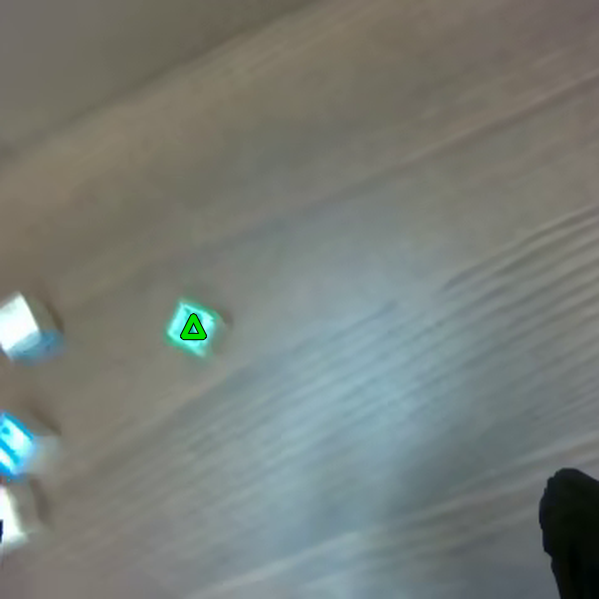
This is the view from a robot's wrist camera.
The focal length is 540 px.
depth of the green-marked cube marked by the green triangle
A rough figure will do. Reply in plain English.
Seen from the camera, the green-marked cube marked by the green triangle lies at a depth of 345 millimeters.

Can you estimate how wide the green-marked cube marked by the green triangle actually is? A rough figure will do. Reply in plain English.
The breadth of the green-marked cube marked by the green triangle is about 32 millimeters.

